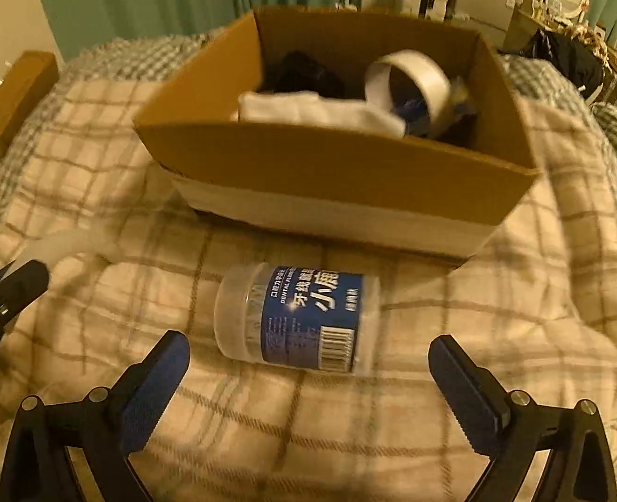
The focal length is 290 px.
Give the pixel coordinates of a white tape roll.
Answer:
[409, 78]

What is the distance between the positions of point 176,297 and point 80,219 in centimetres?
16.5

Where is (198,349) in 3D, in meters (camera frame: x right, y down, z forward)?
(-0.077, 0.069, 0.184)

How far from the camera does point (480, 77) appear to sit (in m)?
0.17

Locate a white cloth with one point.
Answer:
(311,111)

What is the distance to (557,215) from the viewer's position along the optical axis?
195 mm

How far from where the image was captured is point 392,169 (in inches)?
4.59

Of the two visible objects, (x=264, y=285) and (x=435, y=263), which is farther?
(x=435, y=263)

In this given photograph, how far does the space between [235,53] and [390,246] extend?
0.20m

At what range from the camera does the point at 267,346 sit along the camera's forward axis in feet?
0.47

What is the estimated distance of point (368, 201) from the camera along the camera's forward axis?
140mm

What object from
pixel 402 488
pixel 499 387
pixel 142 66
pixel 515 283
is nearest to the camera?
pixel 499 387

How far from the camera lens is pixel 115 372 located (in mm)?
165

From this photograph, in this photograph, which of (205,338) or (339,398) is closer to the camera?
(339,398)

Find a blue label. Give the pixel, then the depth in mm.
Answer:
(299,319), 139 mm

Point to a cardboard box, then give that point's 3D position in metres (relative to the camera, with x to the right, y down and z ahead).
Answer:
(348, 171), at (0.018, -0.035, 0.125)

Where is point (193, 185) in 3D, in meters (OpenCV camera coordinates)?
(-0.072, -0.041, 0.168)

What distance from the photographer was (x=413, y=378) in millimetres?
154

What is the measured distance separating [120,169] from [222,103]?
14.2cm

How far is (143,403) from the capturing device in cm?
6.5

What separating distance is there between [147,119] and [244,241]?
0.372ft
